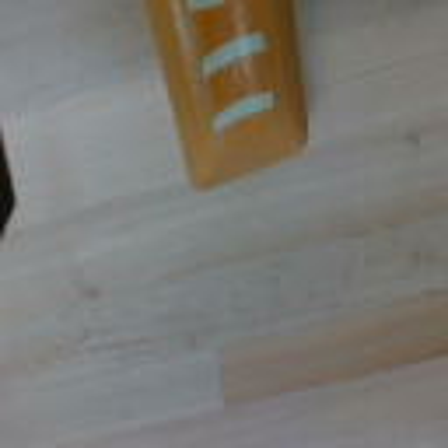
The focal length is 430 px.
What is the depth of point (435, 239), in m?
0.200
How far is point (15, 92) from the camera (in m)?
0.160
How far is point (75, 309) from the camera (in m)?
0.203
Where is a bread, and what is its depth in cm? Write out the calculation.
Pixel: (232, 85)
Opposite edges: (169, 96), (299, 70)
Apparent size = √((299 - 169)² + (96 - 70)²) = 133 px
True size ≈ 4.5 cm
Distance = focal length · true size / apparent size = 430 · 4.5 / 133 = 14.5 cm
